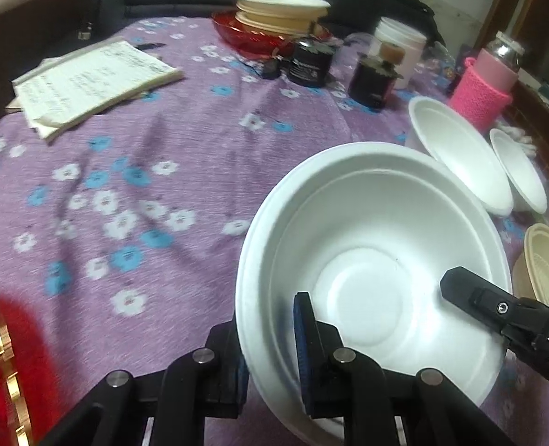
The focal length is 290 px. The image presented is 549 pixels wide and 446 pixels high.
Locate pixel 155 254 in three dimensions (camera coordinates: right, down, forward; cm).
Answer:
(-7.2, 1.9, 16.4)

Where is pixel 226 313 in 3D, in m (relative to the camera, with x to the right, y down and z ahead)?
(-0.027, 0.050, 0.152)

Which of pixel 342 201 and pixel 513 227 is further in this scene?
pixel 513 227

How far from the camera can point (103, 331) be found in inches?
5.11

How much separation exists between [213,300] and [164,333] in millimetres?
34

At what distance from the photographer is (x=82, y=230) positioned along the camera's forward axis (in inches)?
6.40

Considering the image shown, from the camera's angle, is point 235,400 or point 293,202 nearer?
point 235,400

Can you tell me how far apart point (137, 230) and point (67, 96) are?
20.7cm

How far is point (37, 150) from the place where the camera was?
19.5cm

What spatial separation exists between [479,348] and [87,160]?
0.29m

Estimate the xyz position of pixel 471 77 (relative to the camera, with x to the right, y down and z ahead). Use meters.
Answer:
(0.266, -0.197, 0.281)

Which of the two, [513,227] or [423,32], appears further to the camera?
[423,32]

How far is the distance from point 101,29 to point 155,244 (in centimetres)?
142.8

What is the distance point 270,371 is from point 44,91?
36.6cm

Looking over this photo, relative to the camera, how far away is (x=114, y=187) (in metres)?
0.19

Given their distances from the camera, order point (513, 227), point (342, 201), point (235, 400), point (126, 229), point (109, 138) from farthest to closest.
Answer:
point (513, 227) → point (109, 138) → point (126, 229) → point (342, 201) → point (235, 400)

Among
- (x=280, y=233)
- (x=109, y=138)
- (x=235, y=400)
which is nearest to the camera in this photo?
(x=235, y=400)

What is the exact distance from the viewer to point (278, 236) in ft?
0.32

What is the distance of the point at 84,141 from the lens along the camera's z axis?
8.26 inches

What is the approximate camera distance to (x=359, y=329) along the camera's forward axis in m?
0.12

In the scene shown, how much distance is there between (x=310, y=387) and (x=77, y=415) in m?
0.06

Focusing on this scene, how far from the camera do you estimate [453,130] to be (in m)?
0.27

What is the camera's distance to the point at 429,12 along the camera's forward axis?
1033 mm
